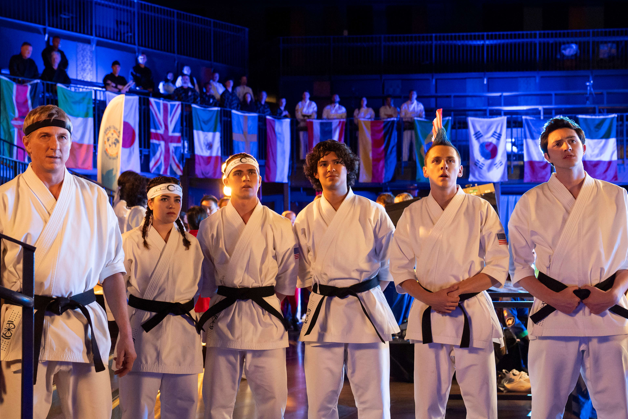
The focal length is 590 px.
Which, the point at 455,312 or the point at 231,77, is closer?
the point at 455,312

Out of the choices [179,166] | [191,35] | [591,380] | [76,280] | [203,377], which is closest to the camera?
[76,280]

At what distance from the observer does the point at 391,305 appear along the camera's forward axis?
5.49m

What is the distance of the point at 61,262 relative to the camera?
2135 mm

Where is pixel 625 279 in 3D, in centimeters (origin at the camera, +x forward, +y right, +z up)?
(260, 136, -31)

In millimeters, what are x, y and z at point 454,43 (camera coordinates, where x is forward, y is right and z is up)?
(15034, 3553, 4186)

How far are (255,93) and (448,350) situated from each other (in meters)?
12.8

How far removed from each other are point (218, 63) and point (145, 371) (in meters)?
12.6

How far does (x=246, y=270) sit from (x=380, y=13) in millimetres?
14522

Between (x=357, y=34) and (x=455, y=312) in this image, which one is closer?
(x=455, y=312)

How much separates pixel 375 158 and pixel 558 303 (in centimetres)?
923

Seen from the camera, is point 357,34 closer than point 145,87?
No

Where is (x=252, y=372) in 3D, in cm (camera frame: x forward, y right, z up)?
(296, -31, -83)

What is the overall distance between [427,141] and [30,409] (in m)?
2.39

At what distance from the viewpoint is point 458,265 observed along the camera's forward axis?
2833 millimetres

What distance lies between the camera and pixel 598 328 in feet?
8.40

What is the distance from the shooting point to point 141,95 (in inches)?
405

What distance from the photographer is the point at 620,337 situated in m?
2.59

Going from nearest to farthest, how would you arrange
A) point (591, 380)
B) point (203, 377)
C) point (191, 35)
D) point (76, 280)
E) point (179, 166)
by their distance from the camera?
1. point (76, 280)
2. point (591, 380)
3. point (203, 377)
4. point (179, 166)
5. point (191, 35)

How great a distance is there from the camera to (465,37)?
15157 mm

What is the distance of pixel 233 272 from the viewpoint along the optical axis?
9.85 ft

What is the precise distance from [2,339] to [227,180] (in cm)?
145

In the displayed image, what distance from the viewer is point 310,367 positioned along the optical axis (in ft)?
9.90
